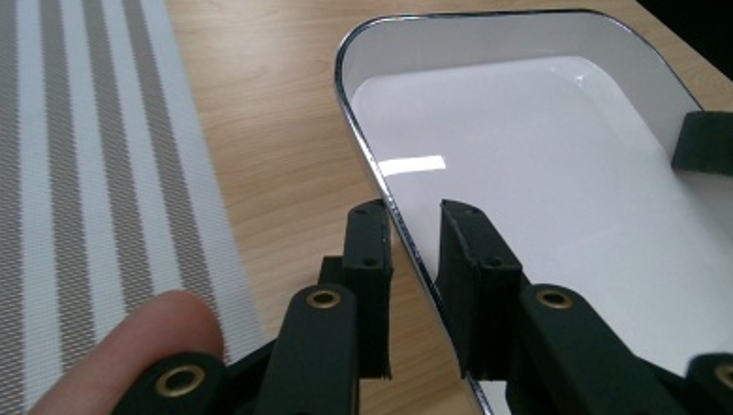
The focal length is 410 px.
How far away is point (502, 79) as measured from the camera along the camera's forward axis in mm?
193

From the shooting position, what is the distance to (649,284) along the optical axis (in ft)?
0.503

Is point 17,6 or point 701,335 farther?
point 17,6

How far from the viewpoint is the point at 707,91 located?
14.36 inches

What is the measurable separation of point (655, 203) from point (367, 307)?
158 mm

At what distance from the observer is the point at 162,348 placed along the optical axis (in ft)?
0.210

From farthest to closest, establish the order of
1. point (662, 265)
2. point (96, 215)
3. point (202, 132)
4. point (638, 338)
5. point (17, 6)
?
point (17, 6)
point (202, 132)
point (96, 215)
point (662, 265)
point (638, 338)

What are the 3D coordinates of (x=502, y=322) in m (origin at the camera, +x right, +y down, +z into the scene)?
(0.025, 0.021, 0.074)

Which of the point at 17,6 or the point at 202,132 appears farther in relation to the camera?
the point at 17,6

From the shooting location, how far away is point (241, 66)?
0.262m

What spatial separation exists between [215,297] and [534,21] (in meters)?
0.192

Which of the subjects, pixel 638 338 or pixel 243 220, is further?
pixel 243 220

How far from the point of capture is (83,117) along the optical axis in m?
0.217

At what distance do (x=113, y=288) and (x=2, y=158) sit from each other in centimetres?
8.9

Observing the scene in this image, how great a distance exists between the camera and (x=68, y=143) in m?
0.206

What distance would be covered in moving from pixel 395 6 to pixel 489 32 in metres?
0.178

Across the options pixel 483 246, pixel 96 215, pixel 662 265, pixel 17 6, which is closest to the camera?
pixel 483 246

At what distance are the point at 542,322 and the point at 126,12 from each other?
1.023 ft

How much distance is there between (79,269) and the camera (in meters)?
0.173

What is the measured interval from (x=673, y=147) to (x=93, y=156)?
27.4 centimetres

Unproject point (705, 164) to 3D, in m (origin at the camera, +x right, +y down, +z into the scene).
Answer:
(0.140, -0.018, 0.164)

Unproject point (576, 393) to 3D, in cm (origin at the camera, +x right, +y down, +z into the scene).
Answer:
(2.7, 2.4, 5.1)

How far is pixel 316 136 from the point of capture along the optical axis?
24.1cm
